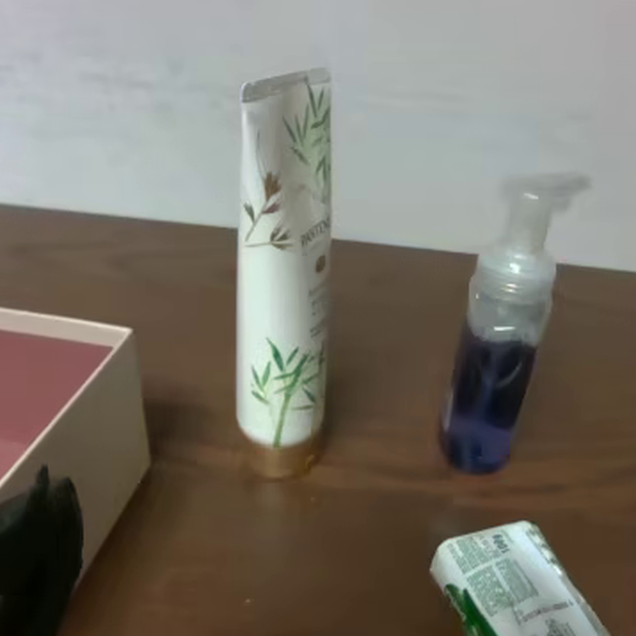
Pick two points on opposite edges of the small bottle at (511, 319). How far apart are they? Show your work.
Physical size ≈ 4.0 cm
Edges: (468, 307), (543, 329)
Size in pixels = √((543 − 468)² + (329 − 307)²) = 78 px
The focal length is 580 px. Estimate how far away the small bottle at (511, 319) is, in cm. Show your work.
Distance = focal length × physical size / size in pixels = 580 × 4.0 / 78 = 29.7 cm
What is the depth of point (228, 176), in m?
0.587
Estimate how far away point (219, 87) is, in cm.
54.1
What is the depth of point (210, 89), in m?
0.543
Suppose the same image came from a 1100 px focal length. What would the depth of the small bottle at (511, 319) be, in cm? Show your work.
Distance = focal length × physical size / size in pixels = 1100 × 4.0 / 78 = 56.4 cm
